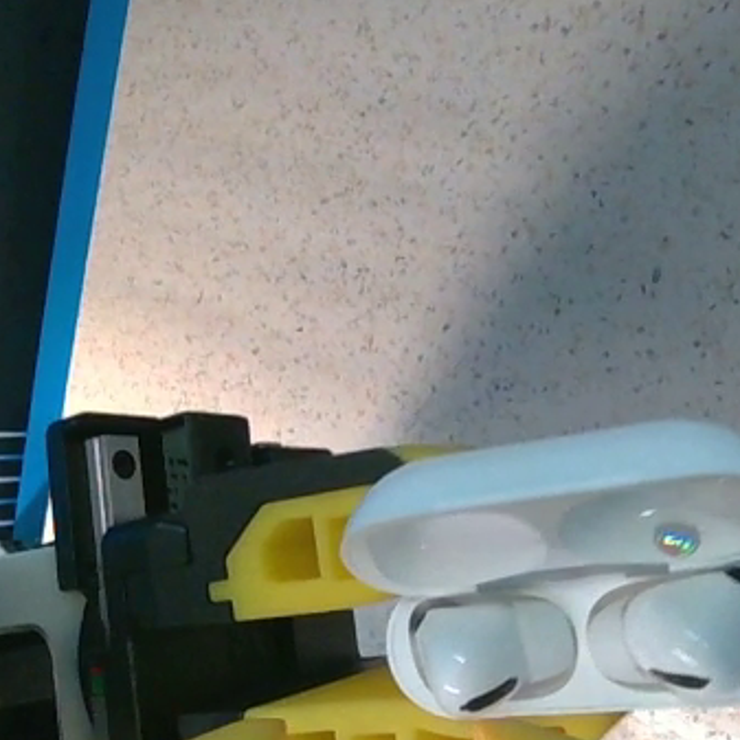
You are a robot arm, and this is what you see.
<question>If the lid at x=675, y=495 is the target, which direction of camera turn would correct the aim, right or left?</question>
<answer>right</answer>
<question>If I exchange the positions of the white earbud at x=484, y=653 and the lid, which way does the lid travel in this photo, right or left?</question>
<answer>left</answer>
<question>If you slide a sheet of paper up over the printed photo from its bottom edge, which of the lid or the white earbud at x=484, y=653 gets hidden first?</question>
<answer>the white earbud</answer>
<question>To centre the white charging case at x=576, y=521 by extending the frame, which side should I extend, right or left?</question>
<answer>right</answer>
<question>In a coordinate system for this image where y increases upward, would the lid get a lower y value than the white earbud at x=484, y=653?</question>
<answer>no</answer>
